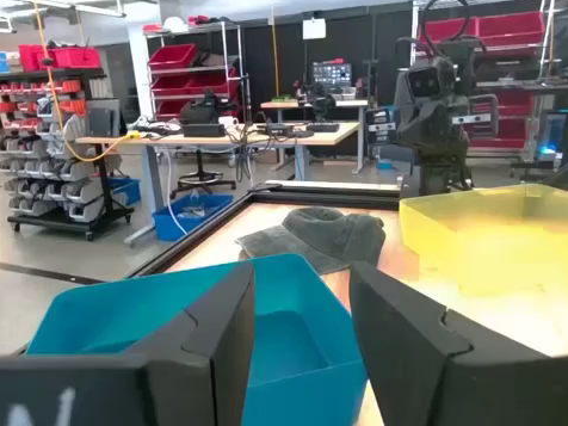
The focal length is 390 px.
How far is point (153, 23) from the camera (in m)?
5.073
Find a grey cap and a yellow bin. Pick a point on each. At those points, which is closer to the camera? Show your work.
Grey cap: pixel (335, 239), depth ≈ 54.2 cm
Yellow bin: pixel (495, 222), depth ≈ 65.7 cm
Comparison: 54.2 < 65.7
Answer: grey cap
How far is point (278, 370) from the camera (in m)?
0.354
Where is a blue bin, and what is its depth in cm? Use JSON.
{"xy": [307, 382], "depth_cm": 24.6}
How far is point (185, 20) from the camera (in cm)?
490.2
